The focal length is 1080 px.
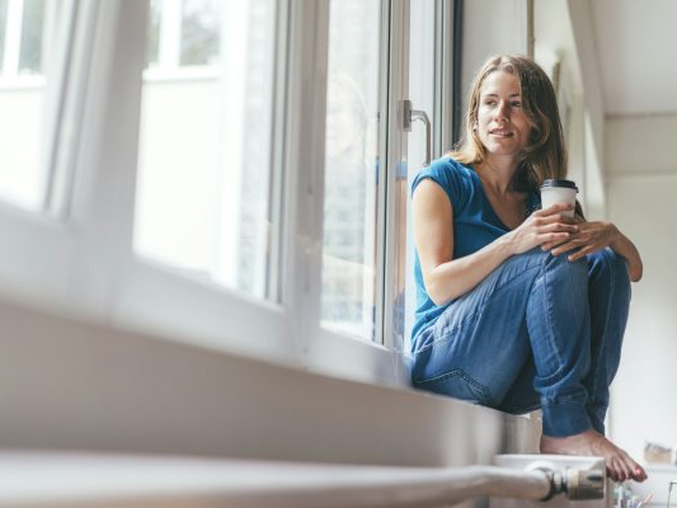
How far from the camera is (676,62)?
16.3 feet

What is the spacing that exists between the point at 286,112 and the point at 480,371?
24.3 inches

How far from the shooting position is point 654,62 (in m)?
4.99

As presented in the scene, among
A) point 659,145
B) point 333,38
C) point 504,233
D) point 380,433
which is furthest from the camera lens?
point 659,145

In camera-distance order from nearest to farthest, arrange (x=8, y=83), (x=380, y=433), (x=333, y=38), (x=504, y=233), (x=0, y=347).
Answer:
1. (x=0, y=347)
2. (x=8, y=83)
3. (x=380, y=433)
4. (x=333, y=38)
5. (x=504, y=233)

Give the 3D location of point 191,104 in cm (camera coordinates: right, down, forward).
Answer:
(-13, -13, 95)

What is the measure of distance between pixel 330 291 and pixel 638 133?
15.0 ft

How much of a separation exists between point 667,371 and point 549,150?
3683 millimetres

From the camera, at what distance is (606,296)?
65.9 inches

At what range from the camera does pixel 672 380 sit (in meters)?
5.29

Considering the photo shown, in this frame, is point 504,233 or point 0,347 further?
point 504,233

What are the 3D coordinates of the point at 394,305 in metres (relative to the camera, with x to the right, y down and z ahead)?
(0.08, 0.08, 1.62)

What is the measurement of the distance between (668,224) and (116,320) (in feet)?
16.2

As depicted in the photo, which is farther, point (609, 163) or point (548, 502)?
point (609, 163)

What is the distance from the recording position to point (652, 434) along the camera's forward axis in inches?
207

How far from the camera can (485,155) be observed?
6.26 ft

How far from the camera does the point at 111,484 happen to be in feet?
1.25

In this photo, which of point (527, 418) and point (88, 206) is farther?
point (527, 418)

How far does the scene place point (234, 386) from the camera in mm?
813

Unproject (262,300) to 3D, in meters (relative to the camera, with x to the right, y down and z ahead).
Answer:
(-0.08, 0.05, 1.09)

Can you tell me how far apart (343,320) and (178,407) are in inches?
28.5

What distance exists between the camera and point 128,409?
67 cm

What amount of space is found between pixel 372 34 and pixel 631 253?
0.55 metres
